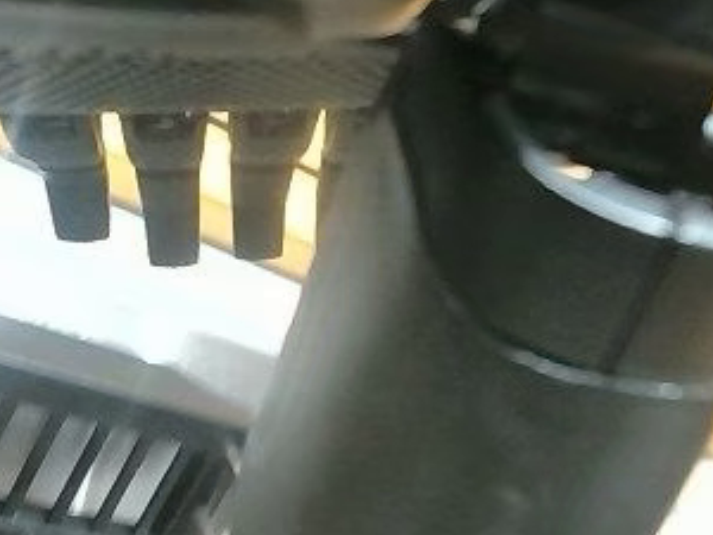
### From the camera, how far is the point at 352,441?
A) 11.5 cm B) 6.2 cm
B

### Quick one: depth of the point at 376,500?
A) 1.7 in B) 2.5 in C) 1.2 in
B

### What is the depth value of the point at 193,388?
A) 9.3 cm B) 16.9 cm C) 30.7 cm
C

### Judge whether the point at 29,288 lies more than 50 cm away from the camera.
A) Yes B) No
B

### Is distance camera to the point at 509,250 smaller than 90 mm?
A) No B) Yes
B

